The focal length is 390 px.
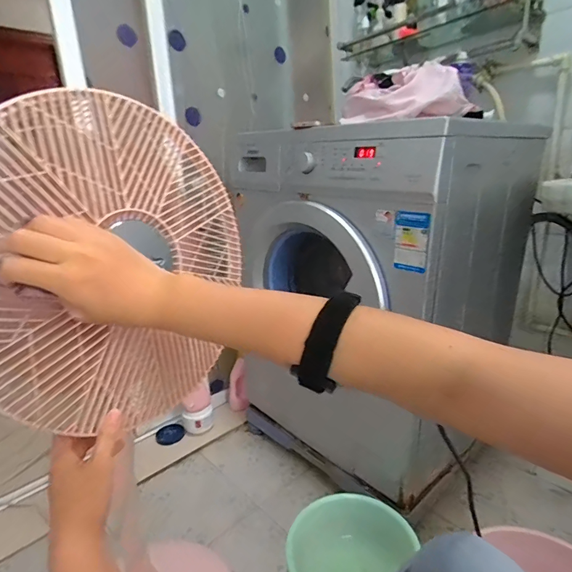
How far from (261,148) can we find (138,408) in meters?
0.72

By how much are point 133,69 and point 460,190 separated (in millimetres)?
1072

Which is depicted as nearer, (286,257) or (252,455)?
(286,257)

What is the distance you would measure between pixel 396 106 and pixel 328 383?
68.4 centimetres

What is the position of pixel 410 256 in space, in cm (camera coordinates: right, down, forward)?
(22.7, -5.3, 70.5)

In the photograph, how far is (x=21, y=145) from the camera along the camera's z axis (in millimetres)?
337

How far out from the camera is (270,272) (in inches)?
40.62

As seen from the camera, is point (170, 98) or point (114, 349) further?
point (170, 98)

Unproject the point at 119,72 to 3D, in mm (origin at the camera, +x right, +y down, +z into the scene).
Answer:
(-539, -693, 1257)

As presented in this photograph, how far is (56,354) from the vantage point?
0.36m

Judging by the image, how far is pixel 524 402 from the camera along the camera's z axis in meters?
0.22

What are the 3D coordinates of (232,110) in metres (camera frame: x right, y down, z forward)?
(-0.183, -0.596, 1.316)

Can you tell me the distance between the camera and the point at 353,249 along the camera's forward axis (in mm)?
762

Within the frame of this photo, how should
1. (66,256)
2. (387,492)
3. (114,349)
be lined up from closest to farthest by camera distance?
(66,256), (114,349), (387,492)

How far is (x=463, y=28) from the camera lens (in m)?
1.36

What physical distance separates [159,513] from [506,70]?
5.415 feet

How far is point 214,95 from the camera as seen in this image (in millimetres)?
1295

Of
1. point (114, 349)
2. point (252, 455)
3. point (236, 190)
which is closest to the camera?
point (114, 349)

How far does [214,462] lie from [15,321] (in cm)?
97.1

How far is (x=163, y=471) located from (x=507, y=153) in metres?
1.17

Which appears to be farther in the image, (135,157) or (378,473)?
(378,473)

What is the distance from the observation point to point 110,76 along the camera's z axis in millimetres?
1270

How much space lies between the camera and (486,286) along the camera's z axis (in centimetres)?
106.3
